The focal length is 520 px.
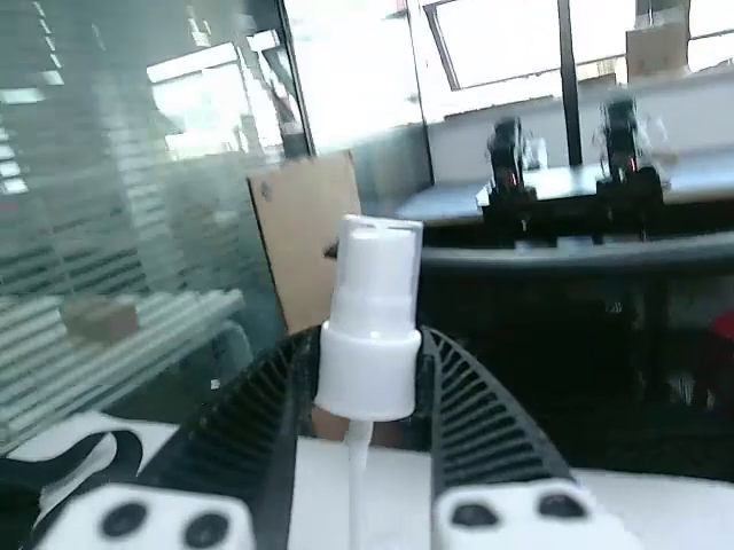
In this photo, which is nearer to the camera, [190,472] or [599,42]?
[190,472]

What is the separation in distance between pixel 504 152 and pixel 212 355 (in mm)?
828

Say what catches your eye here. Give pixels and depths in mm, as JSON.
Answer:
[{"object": "long dark desk", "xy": [549, 258], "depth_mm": 477}, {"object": "upright brown board", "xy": [303, 230], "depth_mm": 1478}]

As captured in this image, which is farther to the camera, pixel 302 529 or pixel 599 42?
pixel 599 42

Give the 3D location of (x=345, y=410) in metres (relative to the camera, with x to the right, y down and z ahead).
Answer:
(-0.008, 0.034, 0.130)

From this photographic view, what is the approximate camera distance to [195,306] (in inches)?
47.50

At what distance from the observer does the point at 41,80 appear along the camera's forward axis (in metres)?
0.940

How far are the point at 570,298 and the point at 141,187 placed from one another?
94.0cm

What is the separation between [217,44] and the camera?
1292mm

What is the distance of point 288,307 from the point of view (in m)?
1.413

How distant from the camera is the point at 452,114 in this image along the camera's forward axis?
2233 millimetres

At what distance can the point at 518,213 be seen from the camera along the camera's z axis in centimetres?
117.0

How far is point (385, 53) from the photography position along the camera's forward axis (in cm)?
202.7

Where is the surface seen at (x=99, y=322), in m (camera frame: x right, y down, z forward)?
(-0.543, 0.091, 1.014)

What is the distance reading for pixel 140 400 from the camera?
1078 millimetres

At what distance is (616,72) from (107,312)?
6.105 feet

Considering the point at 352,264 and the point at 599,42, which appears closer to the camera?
the point at 352,264

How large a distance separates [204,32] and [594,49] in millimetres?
1461
